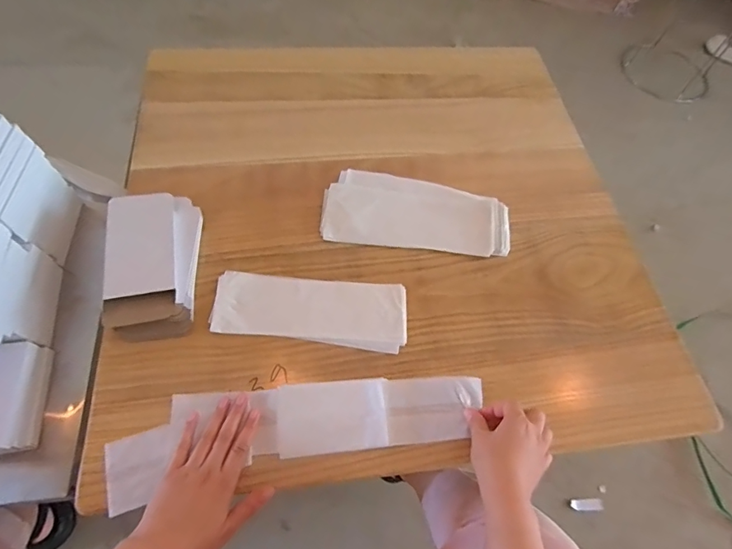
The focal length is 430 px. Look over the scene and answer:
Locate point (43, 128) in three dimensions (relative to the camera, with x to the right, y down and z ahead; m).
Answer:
(-0.571, -0.259, 0.744)

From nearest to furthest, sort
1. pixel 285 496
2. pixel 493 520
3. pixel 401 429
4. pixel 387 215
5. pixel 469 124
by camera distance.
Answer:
pixel 493 520 → pixel 401 429 → pixel 387 215 → pixel 469 124 → pixel 285 496

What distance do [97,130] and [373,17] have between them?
131.5 centimetres

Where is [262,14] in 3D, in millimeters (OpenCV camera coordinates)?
(-442, -1107, 1808)

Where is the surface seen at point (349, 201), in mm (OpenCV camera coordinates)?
(-26, -111, 654)

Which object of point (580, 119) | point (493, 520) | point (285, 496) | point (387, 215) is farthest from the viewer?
point (580, 119)

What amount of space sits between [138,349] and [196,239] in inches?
6.46

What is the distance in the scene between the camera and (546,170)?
72.3 cm

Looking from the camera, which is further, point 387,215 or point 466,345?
point 387,215

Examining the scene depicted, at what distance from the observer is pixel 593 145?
159.9 centimetres

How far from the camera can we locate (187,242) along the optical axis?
1.903ft

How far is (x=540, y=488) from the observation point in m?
0.990

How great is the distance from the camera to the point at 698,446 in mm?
1084

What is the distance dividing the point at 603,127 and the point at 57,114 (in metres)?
1.690

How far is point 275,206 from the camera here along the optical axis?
26.14 inches

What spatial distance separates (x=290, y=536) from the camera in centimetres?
89.7

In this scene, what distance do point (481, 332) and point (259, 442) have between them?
31.7 centimetres

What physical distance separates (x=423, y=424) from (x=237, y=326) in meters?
0.266

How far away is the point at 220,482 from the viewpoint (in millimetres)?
449

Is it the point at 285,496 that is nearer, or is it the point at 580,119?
the point at 285,496

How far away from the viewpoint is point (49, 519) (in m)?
0.850

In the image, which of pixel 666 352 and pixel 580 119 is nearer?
pixel 666 352

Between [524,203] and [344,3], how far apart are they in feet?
4.840
